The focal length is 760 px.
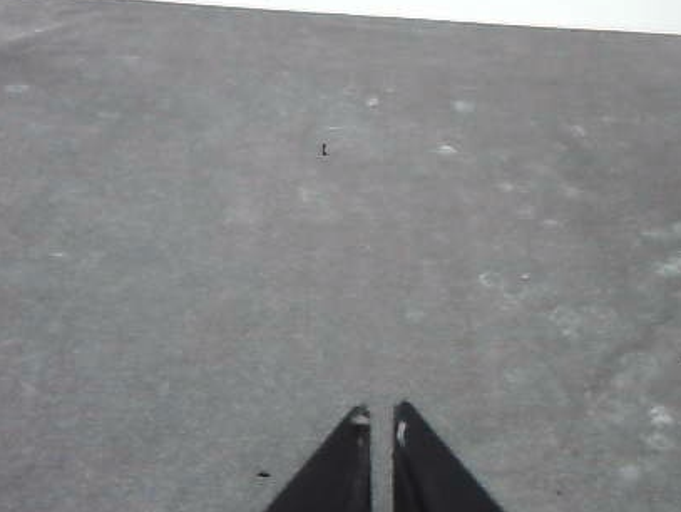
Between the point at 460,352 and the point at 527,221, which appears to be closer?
the point at 460,352

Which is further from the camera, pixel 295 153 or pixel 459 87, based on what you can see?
pixel 459 87

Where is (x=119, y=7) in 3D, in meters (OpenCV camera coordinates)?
(-0.194, -0.219, 0.681)

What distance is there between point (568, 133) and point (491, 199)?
0.384 ft

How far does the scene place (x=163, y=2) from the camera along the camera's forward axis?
0.696 metres

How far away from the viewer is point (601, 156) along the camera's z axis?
476 mm

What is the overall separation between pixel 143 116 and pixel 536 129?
0.259m

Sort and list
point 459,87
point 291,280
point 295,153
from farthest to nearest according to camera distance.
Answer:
point 459,87, point 295,153, point 291,280

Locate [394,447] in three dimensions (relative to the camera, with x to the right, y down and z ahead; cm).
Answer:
(0.8, 2.8, 10.9)

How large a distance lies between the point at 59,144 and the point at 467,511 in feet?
1.386

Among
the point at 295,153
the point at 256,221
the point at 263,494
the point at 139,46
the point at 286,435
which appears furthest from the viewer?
the point at 139,46

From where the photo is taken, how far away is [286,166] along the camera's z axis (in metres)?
0.448

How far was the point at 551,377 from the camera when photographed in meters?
0.305

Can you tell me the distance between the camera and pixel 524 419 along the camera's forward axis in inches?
11.27

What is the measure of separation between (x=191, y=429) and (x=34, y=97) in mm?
320

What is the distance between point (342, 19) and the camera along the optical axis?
0.684 meters

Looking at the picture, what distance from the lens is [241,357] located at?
31.0cm

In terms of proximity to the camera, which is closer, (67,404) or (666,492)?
(666,492)

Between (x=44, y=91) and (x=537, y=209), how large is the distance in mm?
335

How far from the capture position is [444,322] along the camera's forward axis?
332 millimetres

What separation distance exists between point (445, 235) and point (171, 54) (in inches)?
12.08

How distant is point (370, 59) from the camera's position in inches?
23.76

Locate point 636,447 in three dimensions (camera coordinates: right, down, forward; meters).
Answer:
(0.109, 0.071, 0.276)
